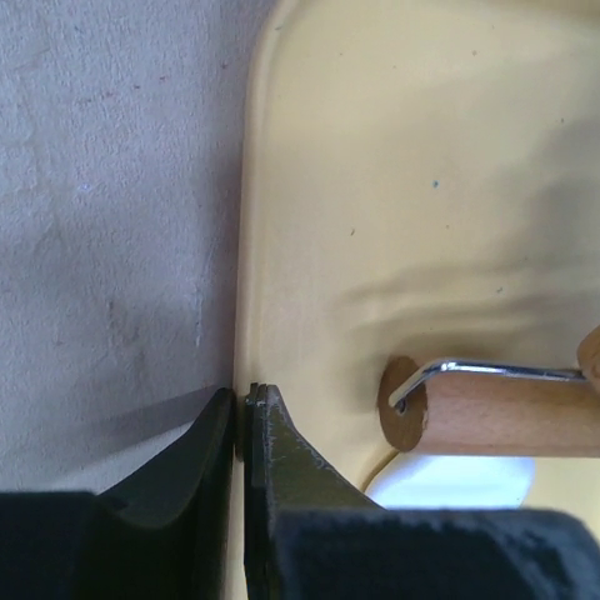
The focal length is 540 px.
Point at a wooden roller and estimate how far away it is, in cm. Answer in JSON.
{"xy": [474, 413], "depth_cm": 15.1}
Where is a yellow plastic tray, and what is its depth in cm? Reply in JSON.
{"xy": [455, 118], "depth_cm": 15.3}
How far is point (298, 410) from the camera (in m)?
0.163
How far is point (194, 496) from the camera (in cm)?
7.7
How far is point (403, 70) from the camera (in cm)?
14.1
